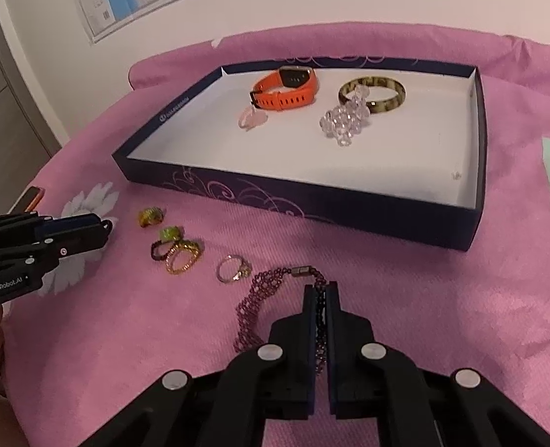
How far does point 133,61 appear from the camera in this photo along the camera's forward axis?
0.584m

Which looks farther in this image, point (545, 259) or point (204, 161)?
point (204, 161)

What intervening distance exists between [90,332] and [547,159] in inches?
13.55

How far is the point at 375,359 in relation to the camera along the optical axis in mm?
71

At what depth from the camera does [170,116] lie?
0.305m

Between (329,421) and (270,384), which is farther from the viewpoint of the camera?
(329,421)

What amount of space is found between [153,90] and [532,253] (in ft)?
1.895

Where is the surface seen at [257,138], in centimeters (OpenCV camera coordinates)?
(-1.6, -7.3, 25.4)

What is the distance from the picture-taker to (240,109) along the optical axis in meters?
0.301

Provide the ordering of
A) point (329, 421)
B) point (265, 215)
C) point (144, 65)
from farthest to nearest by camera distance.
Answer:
point (144, 65)
point (265, 215)
point (329, 421)

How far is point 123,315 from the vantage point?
0.566ft

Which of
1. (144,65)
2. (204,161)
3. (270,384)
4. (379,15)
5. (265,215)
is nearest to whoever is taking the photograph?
(270,384)

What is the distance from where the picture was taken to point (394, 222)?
14.3 centimetres

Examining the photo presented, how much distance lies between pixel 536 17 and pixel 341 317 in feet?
1.241

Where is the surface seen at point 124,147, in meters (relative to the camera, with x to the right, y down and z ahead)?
(-0.151, -0.073, 0.268)

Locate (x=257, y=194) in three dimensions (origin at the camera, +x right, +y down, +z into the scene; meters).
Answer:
(-0.011, -0.018, 0.183)

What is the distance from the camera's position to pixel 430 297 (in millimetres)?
125

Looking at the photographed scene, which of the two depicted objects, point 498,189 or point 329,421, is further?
point 498,189

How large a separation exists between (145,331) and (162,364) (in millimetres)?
26

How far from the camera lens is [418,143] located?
195mm

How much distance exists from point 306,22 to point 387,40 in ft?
0.397

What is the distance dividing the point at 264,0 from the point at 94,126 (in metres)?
0.360

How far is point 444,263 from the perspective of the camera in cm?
13.3
